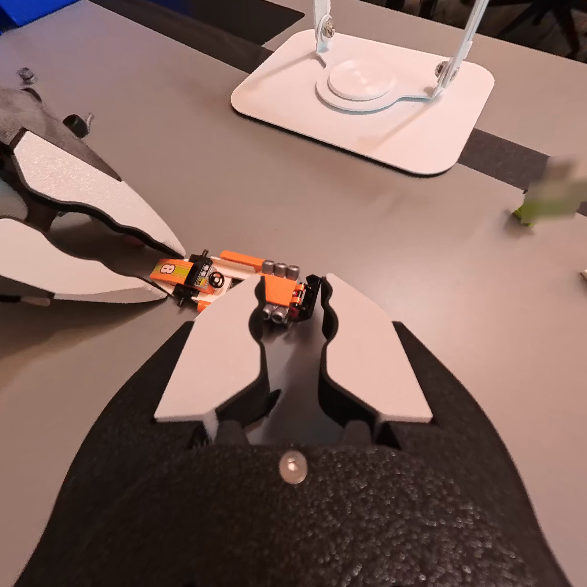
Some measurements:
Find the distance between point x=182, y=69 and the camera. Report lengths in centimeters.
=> 28.5
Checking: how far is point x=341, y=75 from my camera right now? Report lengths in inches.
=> 9.5
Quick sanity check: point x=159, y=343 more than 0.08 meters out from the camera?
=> yes
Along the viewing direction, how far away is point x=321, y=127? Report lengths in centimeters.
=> 22.7
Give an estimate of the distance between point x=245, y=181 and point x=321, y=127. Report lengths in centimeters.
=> 8.9
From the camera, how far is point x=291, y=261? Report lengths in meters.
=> 0.180
